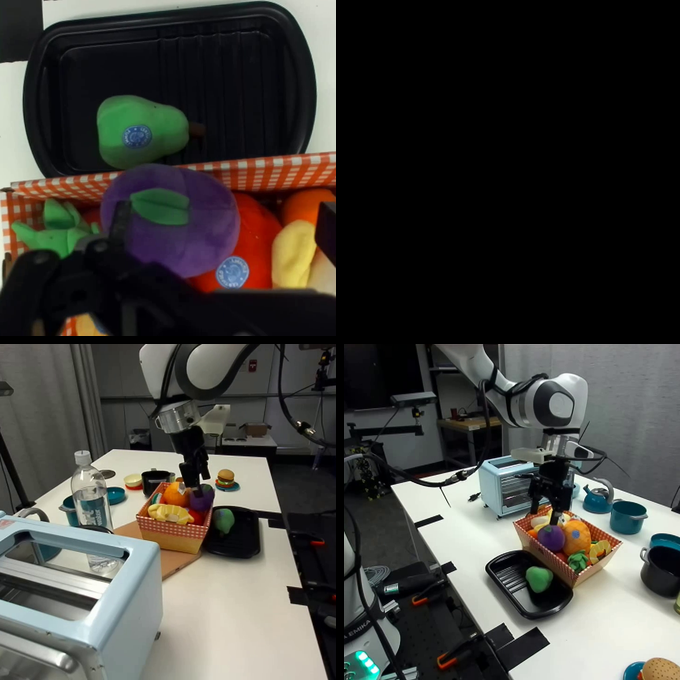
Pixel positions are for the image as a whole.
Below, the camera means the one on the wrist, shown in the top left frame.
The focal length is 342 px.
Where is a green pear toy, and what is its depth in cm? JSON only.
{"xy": [160, 131], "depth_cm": 27.6}
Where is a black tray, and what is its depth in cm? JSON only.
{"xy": [230, 88], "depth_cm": 31.8}
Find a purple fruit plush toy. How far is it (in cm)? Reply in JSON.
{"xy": [180, 237], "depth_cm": 16.9}
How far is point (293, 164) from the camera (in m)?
0.209
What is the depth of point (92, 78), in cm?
33.7
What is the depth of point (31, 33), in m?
0.345
